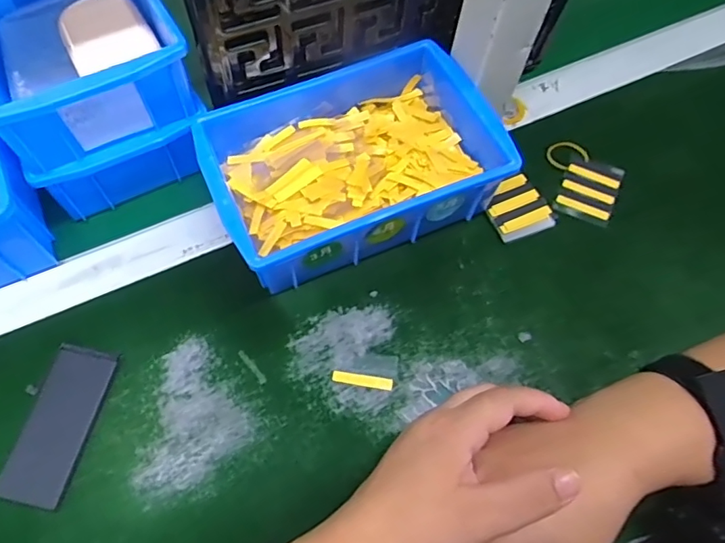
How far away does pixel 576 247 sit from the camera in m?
0.390

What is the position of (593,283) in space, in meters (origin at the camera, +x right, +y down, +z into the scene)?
(0.164, 0.008, 0.378)

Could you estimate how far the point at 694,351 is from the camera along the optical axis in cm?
30.8

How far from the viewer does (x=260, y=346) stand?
1.141ft

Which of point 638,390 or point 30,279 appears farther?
point 30,279

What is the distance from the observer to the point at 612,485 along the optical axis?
25.5 centimetres

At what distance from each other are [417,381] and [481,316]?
67 mm

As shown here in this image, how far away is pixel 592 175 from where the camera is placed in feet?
1.368

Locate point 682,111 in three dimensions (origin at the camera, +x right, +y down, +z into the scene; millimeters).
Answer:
(255, -128, 429)

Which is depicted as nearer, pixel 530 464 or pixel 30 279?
pixel 530 464

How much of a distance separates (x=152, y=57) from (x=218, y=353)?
0.194 meters

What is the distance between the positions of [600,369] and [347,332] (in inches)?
6.62

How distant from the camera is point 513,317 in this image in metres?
0.363

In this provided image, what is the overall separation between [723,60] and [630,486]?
1.415ft

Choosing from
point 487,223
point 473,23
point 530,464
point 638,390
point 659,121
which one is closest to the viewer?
point 530,464

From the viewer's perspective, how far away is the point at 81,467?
30.6cm

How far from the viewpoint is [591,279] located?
1.245 ft

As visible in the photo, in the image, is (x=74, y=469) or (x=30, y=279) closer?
(x=74, y=469)

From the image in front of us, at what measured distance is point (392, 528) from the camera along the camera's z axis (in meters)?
0.236

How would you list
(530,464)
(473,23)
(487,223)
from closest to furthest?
(530,464)
(473,23)
(487,223)

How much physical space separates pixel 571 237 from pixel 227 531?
0.310 metres

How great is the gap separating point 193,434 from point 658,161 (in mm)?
448

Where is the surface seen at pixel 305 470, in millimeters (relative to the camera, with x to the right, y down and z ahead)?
(-35, 121, 308)
